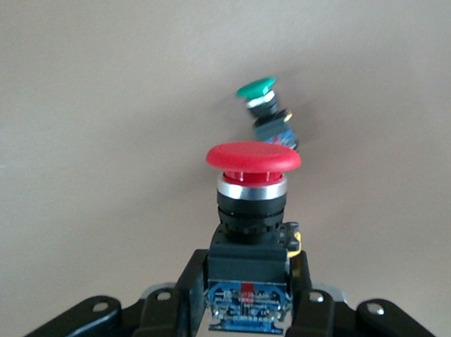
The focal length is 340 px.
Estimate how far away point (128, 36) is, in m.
0.33
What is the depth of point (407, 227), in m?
0.39
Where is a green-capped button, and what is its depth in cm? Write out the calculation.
Pixel: (255, 89)
Opposite edges: (237, 95), (273, 83)
Size in pixels = sqrt((273 - 237)^2 + (95 - 83)^2) = 38 px
Real size ≈ 3.6 cm
Depth = focal length * real size / size in pixels = 340 * 3.6 / 38 = 32.2 cm
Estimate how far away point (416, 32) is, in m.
0.34
